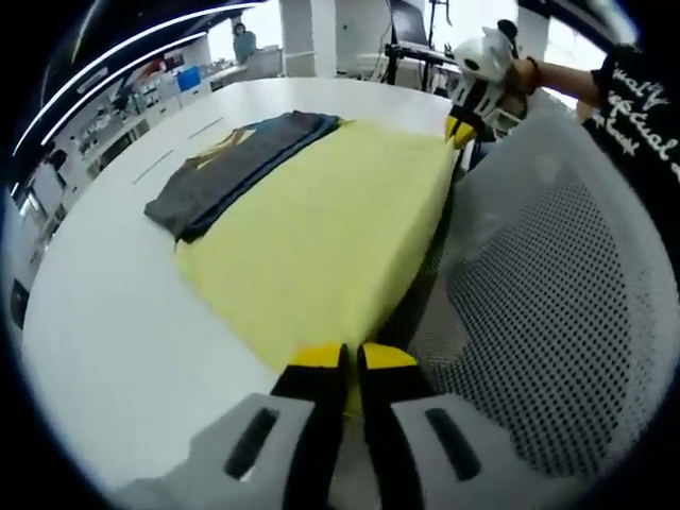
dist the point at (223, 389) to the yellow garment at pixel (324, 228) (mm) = 161
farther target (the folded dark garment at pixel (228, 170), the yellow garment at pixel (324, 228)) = folded dark garment
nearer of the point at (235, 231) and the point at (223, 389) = point at (223, 389)
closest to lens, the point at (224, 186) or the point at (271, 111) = point at (224, 186)
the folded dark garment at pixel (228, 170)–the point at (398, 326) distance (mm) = 294
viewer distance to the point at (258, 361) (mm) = 140
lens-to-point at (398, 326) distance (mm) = 150
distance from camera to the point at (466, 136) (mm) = 261
